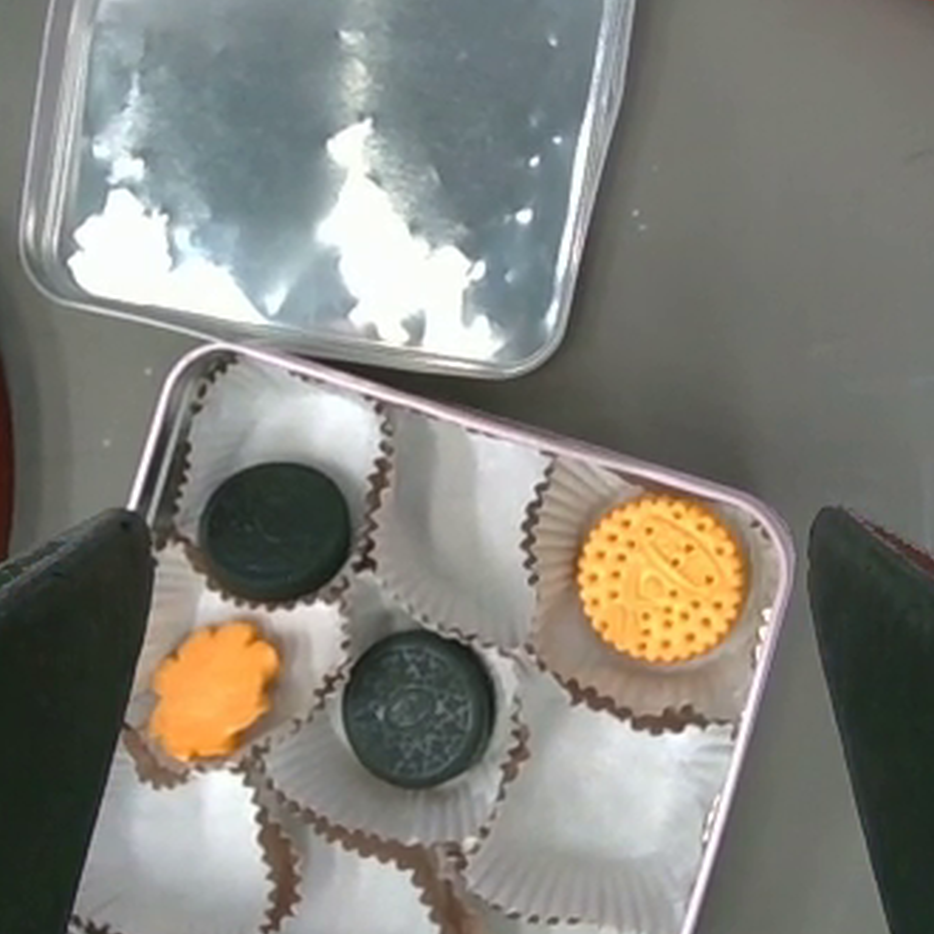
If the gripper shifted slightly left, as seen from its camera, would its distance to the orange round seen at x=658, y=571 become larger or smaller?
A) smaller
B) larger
B
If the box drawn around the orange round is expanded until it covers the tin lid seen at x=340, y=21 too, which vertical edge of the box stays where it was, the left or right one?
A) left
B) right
B
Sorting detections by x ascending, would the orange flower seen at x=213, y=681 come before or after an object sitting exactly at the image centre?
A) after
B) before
B
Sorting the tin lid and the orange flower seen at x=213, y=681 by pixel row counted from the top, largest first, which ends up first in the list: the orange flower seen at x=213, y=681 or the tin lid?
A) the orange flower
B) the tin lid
A
